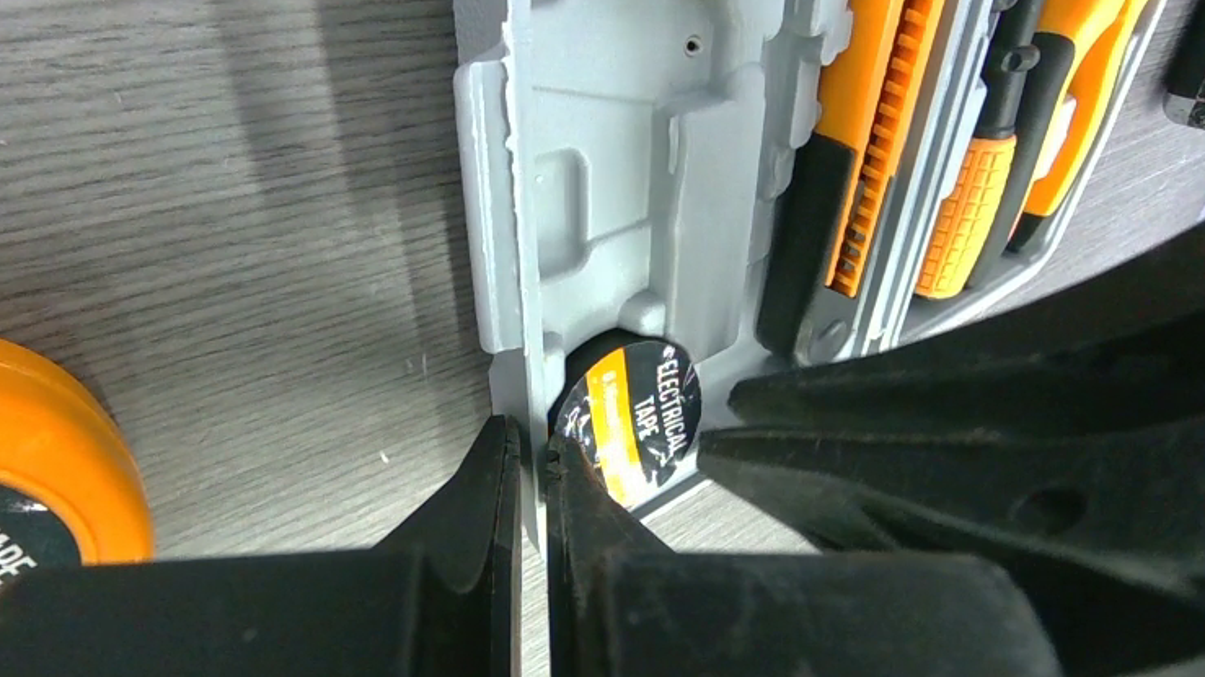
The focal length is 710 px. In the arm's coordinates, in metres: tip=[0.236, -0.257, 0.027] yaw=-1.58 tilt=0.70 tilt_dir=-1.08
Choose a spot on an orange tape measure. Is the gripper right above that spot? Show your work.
Orange tape measure: at (0, 491)
Going straight down, the gripper lands at: (490, 406)
Offset right in the image ~ -0.083 m
Offset up in the image ~ 0.034 m (as if seen from straight overhead; perspective puts the point's pixel below the landing spot)
Image right, in the arm's axes = (cos(yaw), sin(yaw)) = (cos(-1.58), sin(-1.58)) = (-0.009, -1.000)
Image up, in the arm's axes = (-sin(yaw), cos(yaw)) = (1.000, -0.009)
Move = offset right * image right + offset up * image up = -0.083 * (-0.009, -1.000) + 0.034 * (1.000, -0.009) = (0.035, 0.083) m
New position = tip + move = (0.236, -0.257) + (0.035, 0.083) = (0.271, -0.174) m
Distance to move = sqrt(0.035**2 + 0.083**2) = 0.090 m
Lined up (within 0.02 m)? 0.090 >= 0.02, so no
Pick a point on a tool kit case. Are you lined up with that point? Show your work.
Tool kit case: at (741, 160)
Going straight down, the gripper lands at: (490, 406)
Offset right in the image ~ 0.050 m
Offset up in the image ~ 0.053 m
Image right, in the arm's axes = (cos(yaw), sin(yaw)) = (cos(-1.58), sin(-1.58)) = (-0.009, -1.000)
Image up, in the arm's axes = (-sin(yaw), cos(yaw)) = (1.000, -0.009)
Move = offset right * image right + offset up * image up = 0.050 * (-0.009, -1.000) + 0.053 * (1.000, -0.009) = (0.053, -0.050) m
New position = tip + move = (0.236, -0.257) + (0.053, -0.050) = (0.289, -0.307) m
Distance to move = sqrt(0.053**2 + (-0.050)**2) = 0.073 m
Lined up (within 0.02 m)? 0.073 >= 0.02, so no
